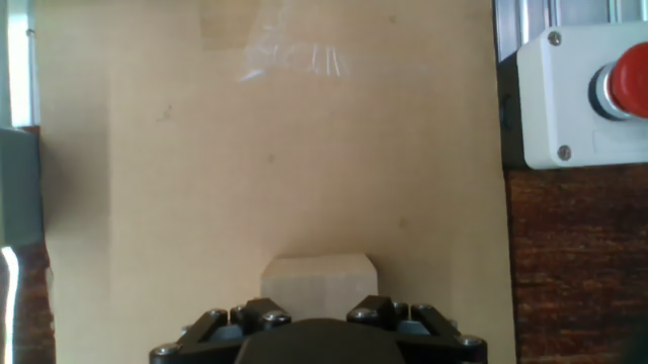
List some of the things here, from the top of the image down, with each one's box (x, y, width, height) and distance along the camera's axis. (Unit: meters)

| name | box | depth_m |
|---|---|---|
| brown cardboard sheet | [35, 0, 479, 363] | 0.290 |
| clear tape | [239, 0, 192, 82] | 0.289 |

